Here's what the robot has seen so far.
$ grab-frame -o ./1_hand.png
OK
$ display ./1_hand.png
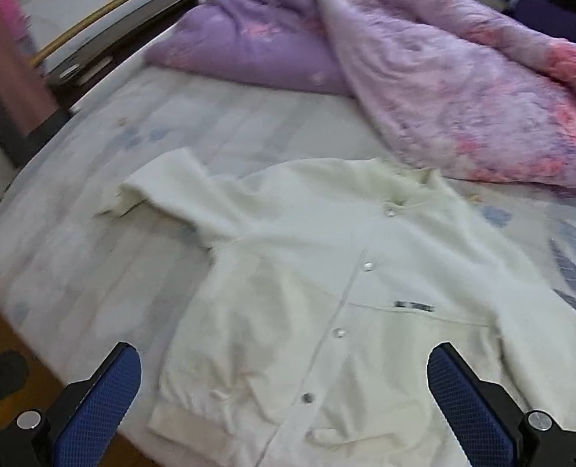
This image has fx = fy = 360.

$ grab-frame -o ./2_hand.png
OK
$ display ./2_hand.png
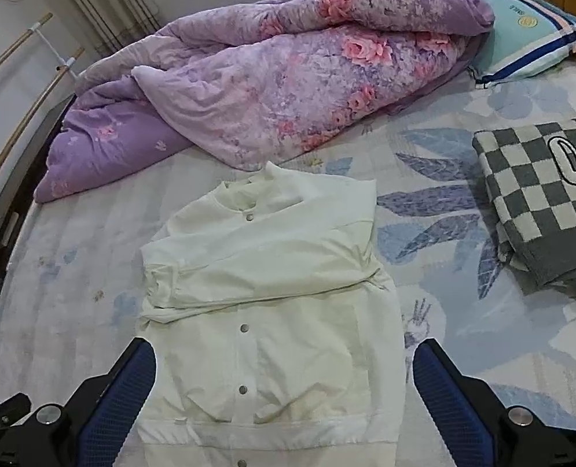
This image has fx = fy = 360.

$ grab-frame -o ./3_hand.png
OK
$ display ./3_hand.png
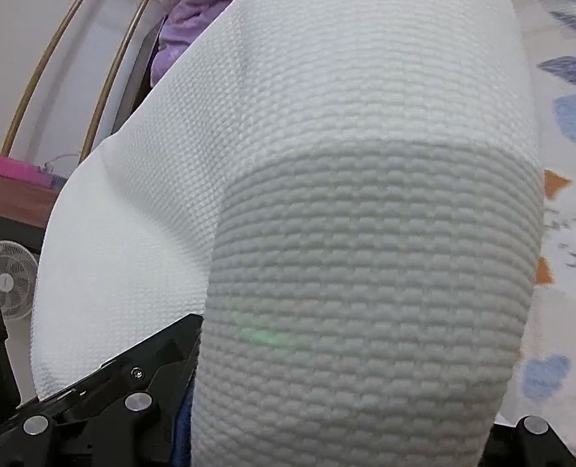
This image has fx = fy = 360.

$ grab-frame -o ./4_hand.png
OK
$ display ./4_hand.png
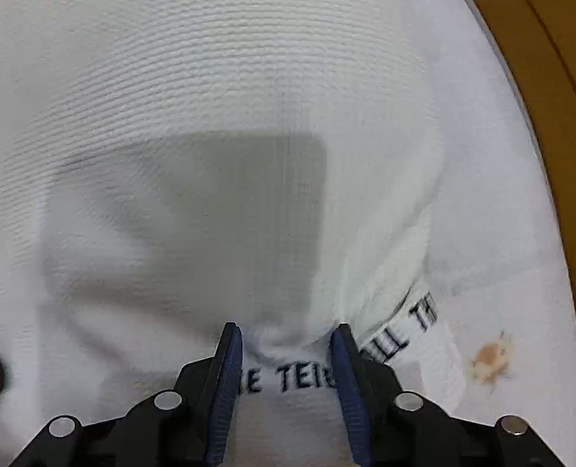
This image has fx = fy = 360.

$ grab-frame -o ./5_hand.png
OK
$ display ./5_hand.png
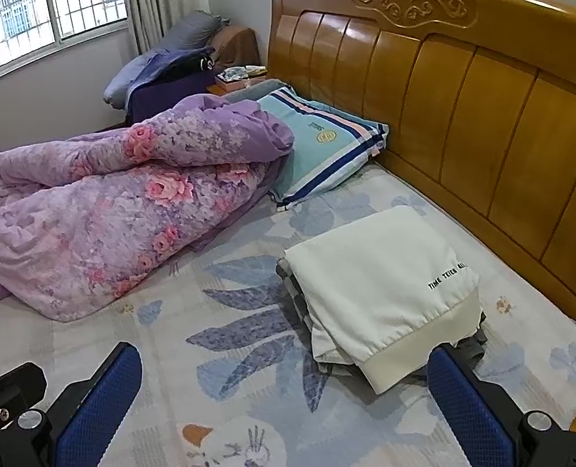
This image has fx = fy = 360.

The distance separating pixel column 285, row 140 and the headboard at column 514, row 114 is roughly 57.4 cm.
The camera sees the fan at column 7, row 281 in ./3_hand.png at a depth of 127.4 cm.
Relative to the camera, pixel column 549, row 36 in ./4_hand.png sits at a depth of 21.3 cm.
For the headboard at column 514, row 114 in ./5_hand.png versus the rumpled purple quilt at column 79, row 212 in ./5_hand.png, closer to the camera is the headboard.
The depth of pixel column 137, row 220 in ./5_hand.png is 77.7 cm.
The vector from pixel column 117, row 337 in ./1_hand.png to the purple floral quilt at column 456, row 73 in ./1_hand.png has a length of 91.4 cm.
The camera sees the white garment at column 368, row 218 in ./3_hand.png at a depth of 6.6 cm.
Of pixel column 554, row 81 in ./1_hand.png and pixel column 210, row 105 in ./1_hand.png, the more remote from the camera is pixel column 210, row 105 in ./1_hand.png.
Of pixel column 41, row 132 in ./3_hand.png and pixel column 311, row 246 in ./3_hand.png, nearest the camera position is pixel column 311, row 246 in ./3_hand.png.
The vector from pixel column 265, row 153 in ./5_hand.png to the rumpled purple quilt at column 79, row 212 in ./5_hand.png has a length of 50.8 cm.
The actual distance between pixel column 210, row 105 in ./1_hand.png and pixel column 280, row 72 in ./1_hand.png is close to 21.4 cm.
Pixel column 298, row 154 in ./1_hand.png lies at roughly 77.9 cm from the camera.
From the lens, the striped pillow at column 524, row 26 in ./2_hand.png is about 68.4 cm away.
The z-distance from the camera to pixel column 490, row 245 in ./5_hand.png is 76.8 cm.
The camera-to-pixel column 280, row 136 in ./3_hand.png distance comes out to 8.0 cm.
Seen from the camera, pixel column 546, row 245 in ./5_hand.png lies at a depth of 61.7 cm.
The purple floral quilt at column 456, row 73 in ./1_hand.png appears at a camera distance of 71.2 cm.
